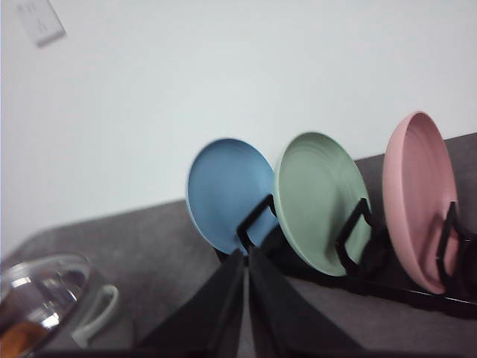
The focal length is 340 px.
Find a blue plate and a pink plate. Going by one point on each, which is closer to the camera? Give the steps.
Blue plate: at (231, 177), depth ≈ 58.7 cm
Pink plate: at (419, 190), depth ≈ 41.9 cm
Depths: 41.9 < 58.7
Closer to the camera: pink plate
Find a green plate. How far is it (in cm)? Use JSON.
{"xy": [320, 186], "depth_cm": 49.1}
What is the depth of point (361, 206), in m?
0.477
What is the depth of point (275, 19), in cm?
66.8
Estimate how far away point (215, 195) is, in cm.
55.6
